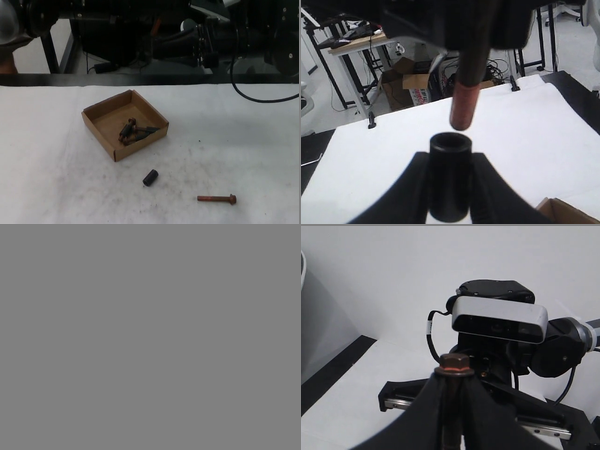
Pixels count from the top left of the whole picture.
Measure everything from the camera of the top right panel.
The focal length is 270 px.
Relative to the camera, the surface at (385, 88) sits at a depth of 2.33 m.
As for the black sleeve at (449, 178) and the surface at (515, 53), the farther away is the surface at (515, 53).
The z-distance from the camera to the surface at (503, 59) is 2.84 m.
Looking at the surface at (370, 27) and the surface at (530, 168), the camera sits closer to the surface at (530, 168).
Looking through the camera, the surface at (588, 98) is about 0.61 m away.
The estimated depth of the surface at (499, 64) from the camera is 2.77 m.
